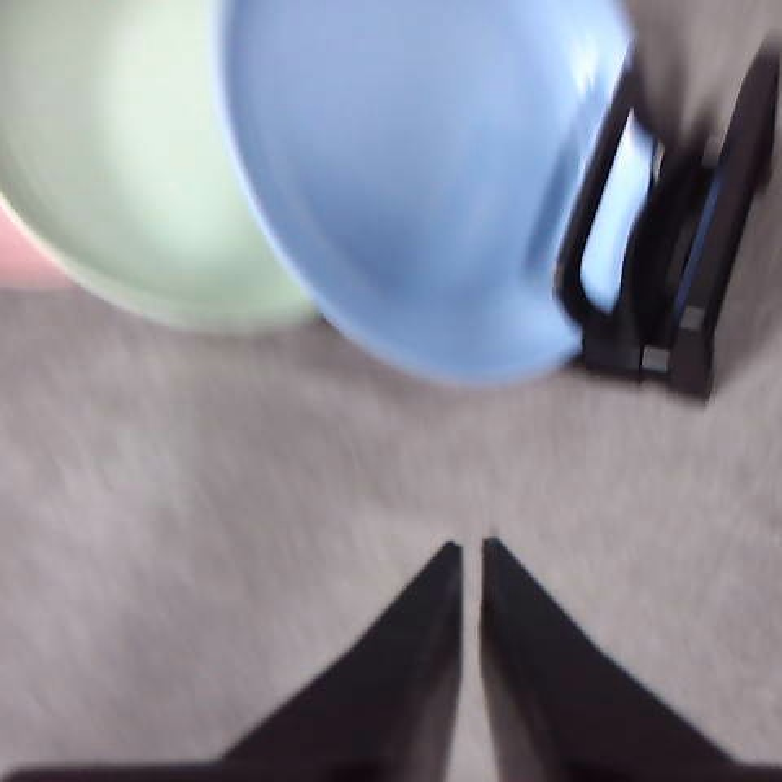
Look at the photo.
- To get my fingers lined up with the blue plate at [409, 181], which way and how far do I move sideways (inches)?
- To line the gripper up with the blue plate at [409, 181], it needs to move 0.9 inches left.
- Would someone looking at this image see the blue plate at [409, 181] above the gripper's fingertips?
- Yes.
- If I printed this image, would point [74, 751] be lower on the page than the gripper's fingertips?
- Yes.
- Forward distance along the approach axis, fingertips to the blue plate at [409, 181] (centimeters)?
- The blue plate at [409, 181] lies ahead of the gripper tips, along the gripper axis, by 19.2 centimeters.
